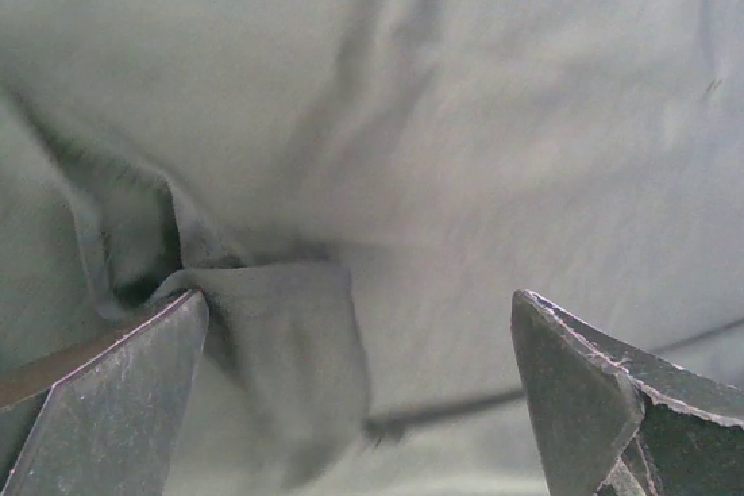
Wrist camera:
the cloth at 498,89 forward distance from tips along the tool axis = 7.6 centimeters.
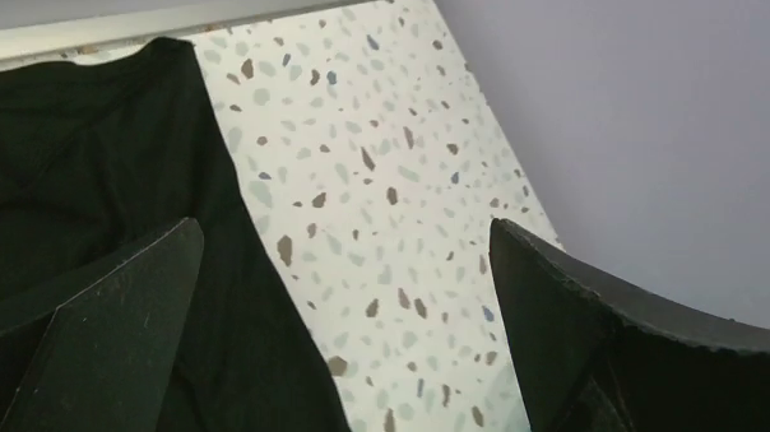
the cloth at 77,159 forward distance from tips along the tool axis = 12.8 centimeters.
